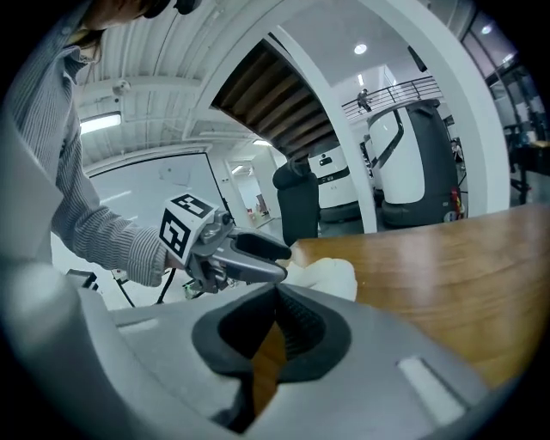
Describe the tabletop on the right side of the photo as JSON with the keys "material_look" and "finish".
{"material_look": "wood", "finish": "glossy"}
What's the z-distance of the spot near (331, 277) from the camera?
approx. 0.17 m
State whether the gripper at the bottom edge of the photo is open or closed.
The gripper is open, with a gap between its jaws.
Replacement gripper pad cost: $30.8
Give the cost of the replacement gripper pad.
$30.8
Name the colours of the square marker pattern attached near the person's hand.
The marker pattern is black and white.
How far off is the spot near (331, 277) from pixel (243, 257)?
approx. 0.13 m
